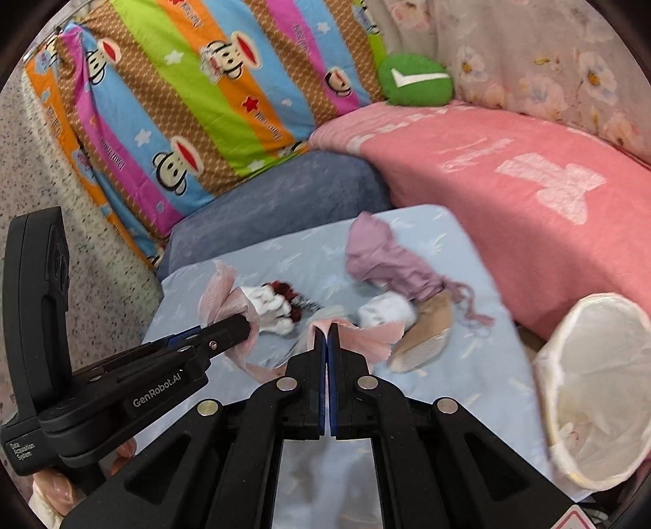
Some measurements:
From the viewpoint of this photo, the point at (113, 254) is 65.8cm away.
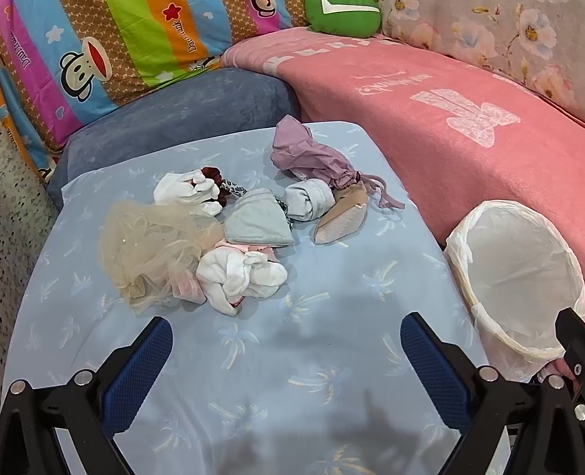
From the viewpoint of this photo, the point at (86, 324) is 28.5cm away.
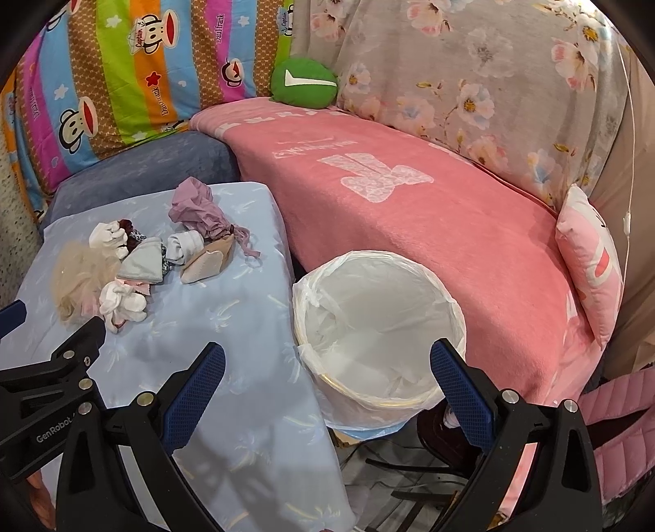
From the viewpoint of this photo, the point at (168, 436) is 5.6cm away.
